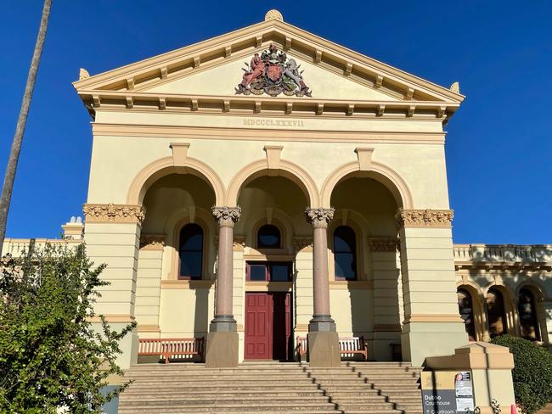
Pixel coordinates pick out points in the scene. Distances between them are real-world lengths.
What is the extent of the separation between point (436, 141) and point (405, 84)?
96.0 inches

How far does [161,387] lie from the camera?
14289 mm

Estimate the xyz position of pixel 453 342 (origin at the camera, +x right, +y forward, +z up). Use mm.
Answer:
(5886, 16922, -4481)

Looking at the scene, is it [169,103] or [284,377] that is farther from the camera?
[169,103]

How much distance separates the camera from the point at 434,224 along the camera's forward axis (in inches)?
717

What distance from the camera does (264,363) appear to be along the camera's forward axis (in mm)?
17094

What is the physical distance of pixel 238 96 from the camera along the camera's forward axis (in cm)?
1877

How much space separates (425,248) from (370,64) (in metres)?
7.19

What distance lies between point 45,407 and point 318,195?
41.1 feet

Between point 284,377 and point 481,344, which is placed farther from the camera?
point 284,377

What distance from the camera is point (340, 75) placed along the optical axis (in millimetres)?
19688

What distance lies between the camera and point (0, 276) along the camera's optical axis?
11.8 meters

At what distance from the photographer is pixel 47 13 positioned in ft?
47.8

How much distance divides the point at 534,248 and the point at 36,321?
25511 millimetres

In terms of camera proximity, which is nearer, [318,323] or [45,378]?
[45,378]

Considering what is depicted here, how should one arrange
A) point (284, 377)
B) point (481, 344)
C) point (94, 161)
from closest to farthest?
point (481, 344) → point (284, 377) → point (94, 161)

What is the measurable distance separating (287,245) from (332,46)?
26.6ft

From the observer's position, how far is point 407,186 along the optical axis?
1869cm

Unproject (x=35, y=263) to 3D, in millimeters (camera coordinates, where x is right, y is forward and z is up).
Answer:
(-5428, 11531, -1273)

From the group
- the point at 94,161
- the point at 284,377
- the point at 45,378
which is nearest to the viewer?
the point at 45,378

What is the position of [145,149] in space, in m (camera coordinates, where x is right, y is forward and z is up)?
(-4.69, 18.42, 2.06)

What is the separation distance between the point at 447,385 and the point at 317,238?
892 cm

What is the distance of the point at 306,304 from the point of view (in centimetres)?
2033
